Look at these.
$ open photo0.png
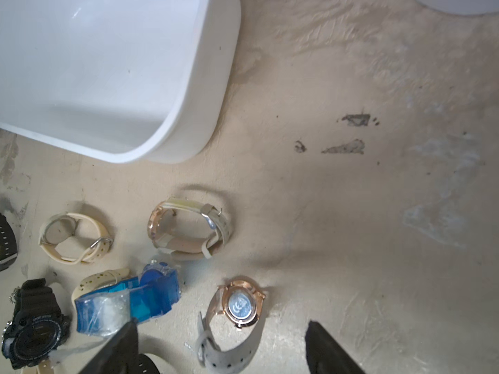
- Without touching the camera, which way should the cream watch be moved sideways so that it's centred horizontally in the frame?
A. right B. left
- A
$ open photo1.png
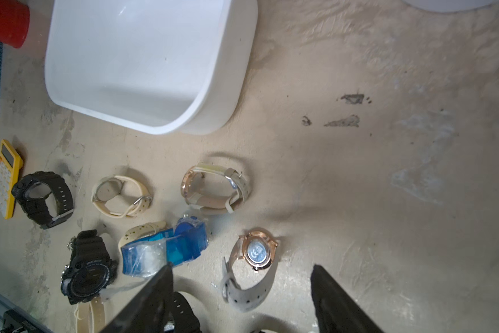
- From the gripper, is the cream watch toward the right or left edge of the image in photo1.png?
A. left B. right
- A
